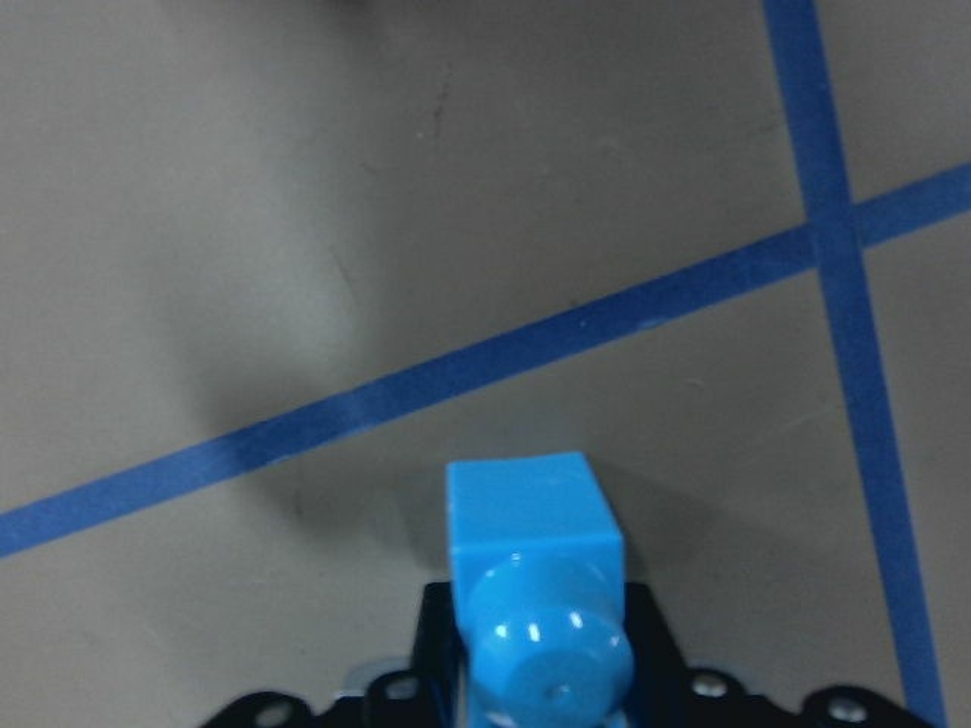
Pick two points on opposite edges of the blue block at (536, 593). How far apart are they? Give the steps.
Actual span ≈ 3.0 cm
Edges: (454, 600), (622, 587)
Span in pixels = √((622 - 454)² + (600 - 587)²) = 169 px
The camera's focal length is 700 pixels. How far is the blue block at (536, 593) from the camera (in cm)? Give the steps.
Depth = focal length · actual span / span in pixels = 700 · 3.0 / 169 = 12.4 cm
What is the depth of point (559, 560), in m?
0.12
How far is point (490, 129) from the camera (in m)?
0.14
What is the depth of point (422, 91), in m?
0.14
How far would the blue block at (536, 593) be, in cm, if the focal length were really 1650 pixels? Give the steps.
Depth = focal length · actual span / span in pixels = 1650 · 3.0 / 169 = 29.3 cm
